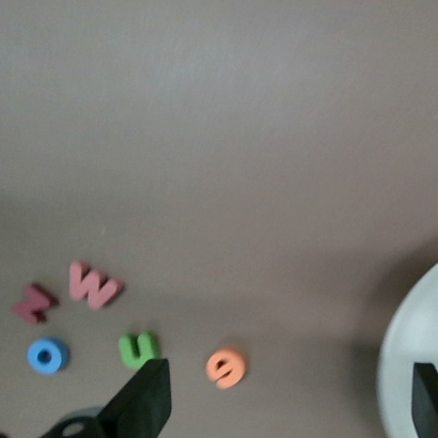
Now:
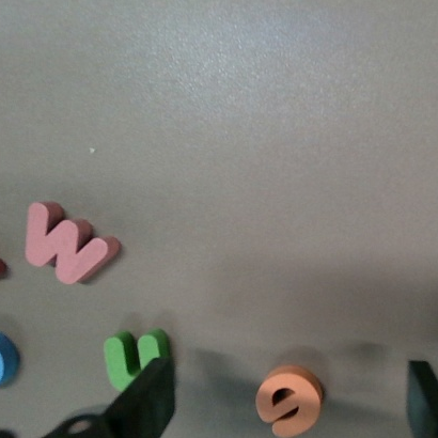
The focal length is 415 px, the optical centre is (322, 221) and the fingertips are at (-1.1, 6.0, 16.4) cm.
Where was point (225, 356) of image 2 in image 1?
[189, 342]
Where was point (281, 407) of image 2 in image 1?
[221, 371]
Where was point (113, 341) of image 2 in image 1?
[124, 339]
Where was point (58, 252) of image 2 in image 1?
[88, 291]
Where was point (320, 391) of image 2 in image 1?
[244, 358]
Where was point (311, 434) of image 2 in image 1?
[239, 384]
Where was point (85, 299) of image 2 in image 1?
[106, 316]
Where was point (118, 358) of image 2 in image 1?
[127, 348]
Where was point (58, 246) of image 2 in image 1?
[88, 287]
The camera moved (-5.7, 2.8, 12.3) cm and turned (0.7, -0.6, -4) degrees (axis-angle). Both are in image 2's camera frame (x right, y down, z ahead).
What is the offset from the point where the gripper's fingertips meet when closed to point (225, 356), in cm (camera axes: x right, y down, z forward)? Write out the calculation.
Same point in image 1: (189, 342)
Lens distortion: small
With the camera's turn undone = (189, 342) rotated by (-0.7, 0.6, 4) degrees = (185, 338)
Disparity in x = 185 − 225 = -40 px
Pixels from centre = 185 − 322 = -137 px
Depth = (focal length × move right − pixels from centre × move ahead) ÷ disparity = (415 × (-5.7) − (-137) × 12.3) ÷ (-40) = (-2365.5 − (-1685.1)) ÷ (-40) = -680.4 ÷ (-40) = 17.0 cm
Right of the camera = (x − centre x) × depth ÷ focal length = (225 − 322) × 17.0 ÷ 415 = -4.0 cm
Down from the camera = (y − centre y) × depth ÷ focal length = (356 − 221) × 17.0 ÷ 415 = 5.5 cm
From the fingertips = (right, down, depth) − fingertips = (-4.0, 5.5, 17.0) − (-1.1, 6.0, 16.4) = (-2.9, -0.5, 0.6) cm
Between the fingers? maybe
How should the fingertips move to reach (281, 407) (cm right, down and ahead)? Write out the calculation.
Same point in image 1: (221, 371)
Lens distortion: small
With the camera's turn undone = (221, 371) rotated by (-0.7, 0.6, 4) degrees = (215, 369)
Disparity in x = 215 − 281 = -66 px
Pixels from centre = 215 − 322 = -107 px
Depth = (focal length × move right − pixels from centre × move ahead) ÷ disparity = (415 × (-5.7) − (-107) × 12.3) ÷ (-66) = (-2365.5 − (-1316.1)) ÷ (-66) = -1049.4 ÷ (-66) = 15.9 cm
Right of the camera = (x − centre x) × depth ÷ focal length = (281 − 322) × 15.9 ÷ 415 = -1.6 cm
Down from the camera = (y − centre y) × depth ÷ focal length = (407 − 221) × 15.9 ÷ 415 = 7.1 cm
From the fingertips = (right, down, depth) − fingertips = (-1.6, 7.1, 15.9) − (-1.1, 6.0, 16.4) = (-0.5, 1.1, -0.5) cm
Between the fingers? maybe
